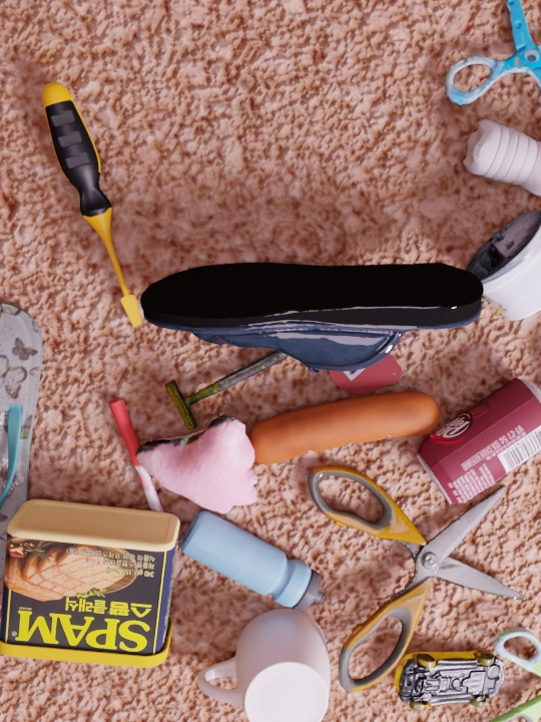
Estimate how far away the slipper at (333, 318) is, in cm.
72.5
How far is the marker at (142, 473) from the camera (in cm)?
77.2
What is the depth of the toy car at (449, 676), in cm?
82.6
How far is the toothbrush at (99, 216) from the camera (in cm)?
72.6
